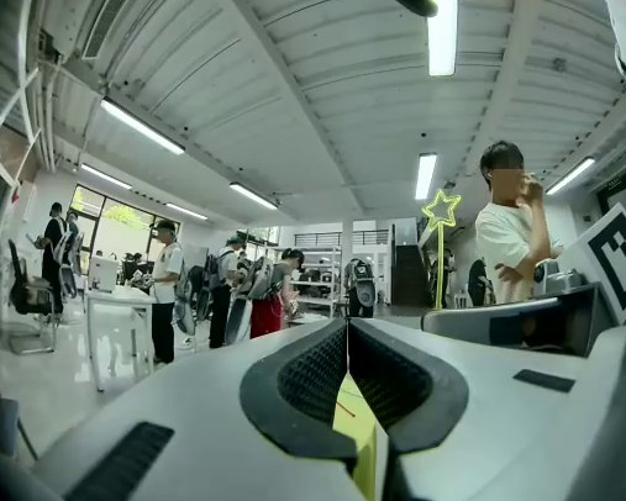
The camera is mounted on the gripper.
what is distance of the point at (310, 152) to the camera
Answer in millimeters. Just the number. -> 2616
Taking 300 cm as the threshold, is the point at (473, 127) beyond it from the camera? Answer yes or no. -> no
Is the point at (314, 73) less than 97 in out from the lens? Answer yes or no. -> yes
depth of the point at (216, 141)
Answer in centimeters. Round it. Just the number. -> 247
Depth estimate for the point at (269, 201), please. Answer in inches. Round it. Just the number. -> 151
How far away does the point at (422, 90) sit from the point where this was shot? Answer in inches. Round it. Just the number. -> 51
